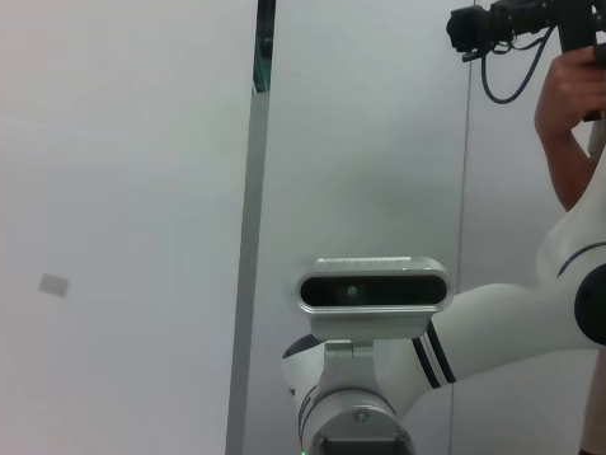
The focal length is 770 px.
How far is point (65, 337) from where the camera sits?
0.765 meters

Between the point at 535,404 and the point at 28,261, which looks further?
the point at 535,404

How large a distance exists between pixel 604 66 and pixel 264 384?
652 millimetres

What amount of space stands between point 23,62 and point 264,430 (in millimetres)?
644

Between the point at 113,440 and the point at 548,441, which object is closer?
the point at 113,440

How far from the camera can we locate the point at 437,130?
1.209 metres

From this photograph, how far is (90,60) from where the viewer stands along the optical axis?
0.775 meters

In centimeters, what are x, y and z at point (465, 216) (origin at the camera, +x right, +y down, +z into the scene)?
(25.3, -1.7, 121.5)

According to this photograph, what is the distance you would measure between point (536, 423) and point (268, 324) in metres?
0.458

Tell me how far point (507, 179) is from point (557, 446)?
0.431m

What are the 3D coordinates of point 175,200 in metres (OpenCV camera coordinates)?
(-0.131, -0.028, 0.791)

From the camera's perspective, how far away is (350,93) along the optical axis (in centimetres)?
118.8

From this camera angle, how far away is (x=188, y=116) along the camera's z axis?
0.795m

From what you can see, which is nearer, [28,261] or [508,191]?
[28,261]

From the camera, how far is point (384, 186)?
1.194 m

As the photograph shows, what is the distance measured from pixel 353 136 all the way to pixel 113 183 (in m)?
0.499

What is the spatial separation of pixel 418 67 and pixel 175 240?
58.1 cm

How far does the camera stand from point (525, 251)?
122.9 centimetres

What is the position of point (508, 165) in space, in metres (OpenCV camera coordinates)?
(0.322, -0.097, 1.226)

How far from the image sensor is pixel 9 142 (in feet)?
2.482

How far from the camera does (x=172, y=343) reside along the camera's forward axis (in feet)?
2.583
